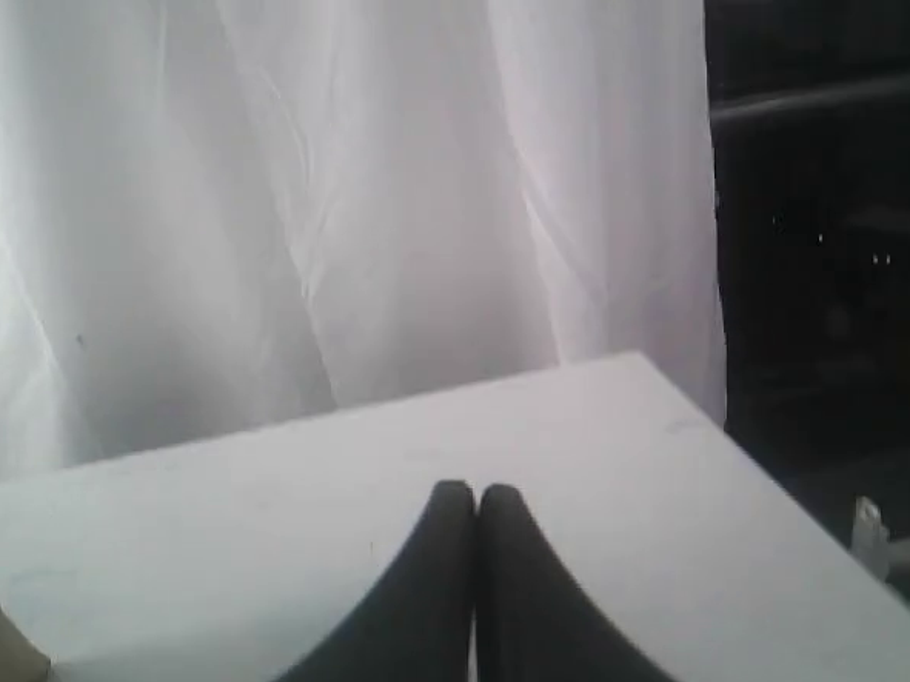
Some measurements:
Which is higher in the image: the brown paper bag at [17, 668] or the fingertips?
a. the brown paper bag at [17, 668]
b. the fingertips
b
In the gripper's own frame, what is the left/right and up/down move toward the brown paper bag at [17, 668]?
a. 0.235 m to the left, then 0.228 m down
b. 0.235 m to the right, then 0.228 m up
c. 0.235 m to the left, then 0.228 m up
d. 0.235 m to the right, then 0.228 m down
a
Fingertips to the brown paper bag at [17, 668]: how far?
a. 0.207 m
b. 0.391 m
b
